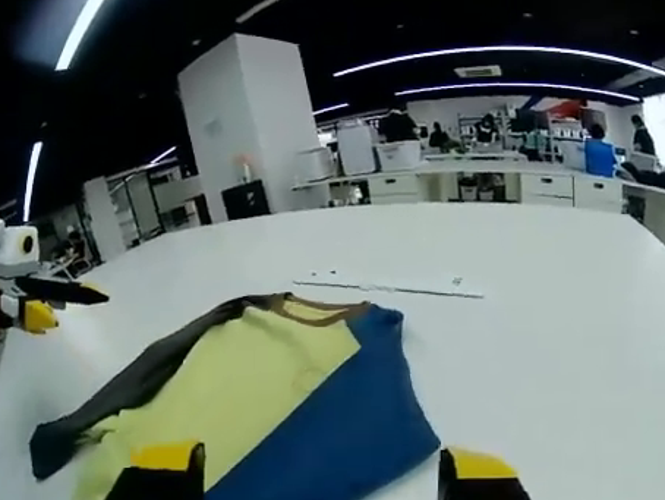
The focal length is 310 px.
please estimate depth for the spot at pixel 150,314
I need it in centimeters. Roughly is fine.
About 51 centimeters
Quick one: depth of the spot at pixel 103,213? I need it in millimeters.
About 4969 millimeters
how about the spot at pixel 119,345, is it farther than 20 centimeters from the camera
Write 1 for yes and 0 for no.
1
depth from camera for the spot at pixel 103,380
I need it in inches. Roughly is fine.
About 12 inches
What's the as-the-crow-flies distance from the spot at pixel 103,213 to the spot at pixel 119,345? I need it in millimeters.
About 6285 millimeters
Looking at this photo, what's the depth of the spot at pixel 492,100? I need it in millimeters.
About 5245 millimeters
